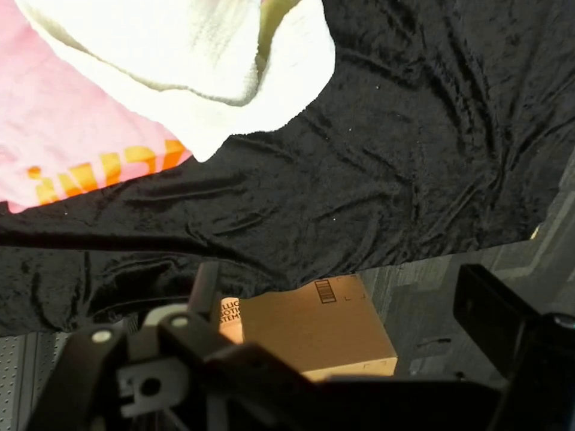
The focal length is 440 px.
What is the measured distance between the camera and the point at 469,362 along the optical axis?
9.222 ft

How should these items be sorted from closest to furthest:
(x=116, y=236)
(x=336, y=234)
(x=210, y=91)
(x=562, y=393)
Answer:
1. (x=562, y=393)
2. (x=210, y=91)
3. (x=116, y=236)
4. (x=336, y=234)

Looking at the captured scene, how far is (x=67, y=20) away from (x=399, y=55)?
32.1 cm

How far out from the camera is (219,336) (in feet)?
0.352

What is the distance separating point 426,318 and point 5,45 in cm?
239.2

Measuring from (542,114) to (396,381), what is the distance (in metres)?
0.565

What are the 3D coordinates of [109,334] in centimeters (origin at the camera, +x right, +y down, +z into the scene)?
(-4.3, 2.9, 10.4)

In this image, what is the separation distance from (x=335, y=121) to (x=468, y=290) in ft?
1.212

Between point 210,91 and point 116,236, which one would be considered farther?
point 116,236

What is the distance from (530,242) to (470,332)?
226.9cm

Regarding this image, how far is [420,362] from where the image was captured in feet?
8.853

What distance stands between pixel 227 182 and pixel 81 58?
0.244 meters

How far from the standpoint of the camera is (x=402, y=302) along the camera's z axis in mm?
2266

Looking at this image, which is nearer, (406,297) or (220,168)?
(220,168)

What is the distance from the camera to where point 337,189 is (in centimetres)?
56.4

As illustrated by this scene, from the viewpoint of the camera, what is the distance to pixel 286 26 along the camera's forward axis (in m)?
0.336

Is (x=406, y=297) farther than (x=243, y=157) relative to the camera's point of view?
Yes

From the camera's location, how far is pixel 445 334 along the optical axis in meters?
2.553

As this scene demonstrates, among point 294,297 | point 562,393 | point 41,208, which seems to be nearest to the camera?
point 562,393

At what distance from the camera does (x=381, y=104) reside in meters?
0.500

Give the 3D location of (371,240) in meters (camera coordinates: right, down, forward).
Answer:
(0.119, 0.036, 0.634)

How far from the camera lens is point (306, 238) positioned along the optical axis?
60.7cm

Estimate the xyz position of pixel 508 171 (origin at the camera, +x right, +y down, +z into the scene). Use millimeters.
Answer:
(292, -58, 606)
